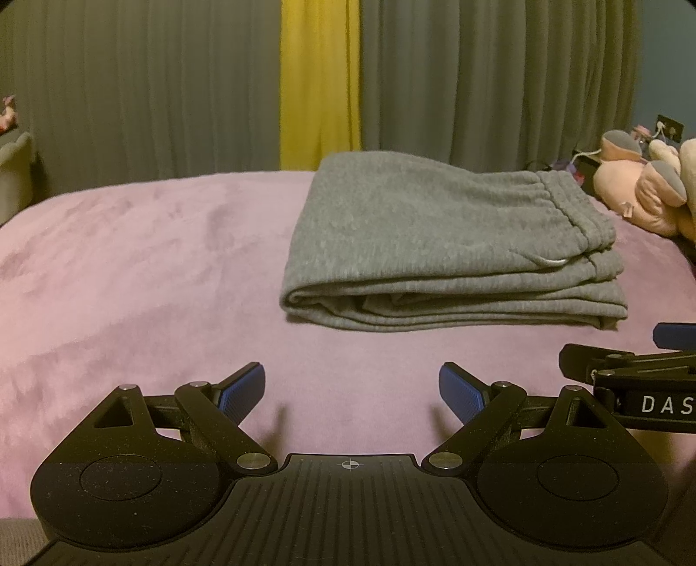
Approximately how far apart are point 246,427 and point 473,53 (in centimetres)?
139.2

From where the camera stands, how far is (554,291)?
9.87 inches

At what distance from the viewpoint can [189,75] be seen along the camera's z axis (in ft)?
2.93

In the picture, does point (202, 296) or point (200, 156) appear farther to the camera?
point (200, 156)

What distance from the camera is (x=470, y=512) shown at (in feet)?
0.15

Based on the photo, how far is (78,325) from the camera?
21.9 centimetres

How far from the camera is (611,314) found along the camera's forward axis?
246 mm

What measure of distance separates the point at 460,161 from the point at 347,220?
114.1 cm

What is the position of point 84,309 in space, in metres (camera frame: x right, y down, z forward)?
(-0.267, 0.020, 0.236)

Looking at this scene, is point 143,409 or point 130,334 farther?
point 130,334

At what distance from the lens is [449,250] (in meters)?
0.23

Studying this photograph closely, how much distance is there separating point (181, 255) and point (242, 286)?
3.81 inches

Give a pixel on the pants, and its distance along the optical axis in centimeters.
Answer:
(452, 248), 23.7 centimeters

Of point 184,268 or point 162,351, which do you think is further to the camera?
point 184,268

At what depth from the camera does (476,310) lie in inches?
9.96

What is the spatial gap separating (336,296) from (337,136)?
1.04 m

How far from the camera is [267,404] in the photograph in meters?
0.20

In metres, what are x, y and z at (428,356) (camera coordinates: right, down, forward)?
(0.055, 0.050, 0.236)
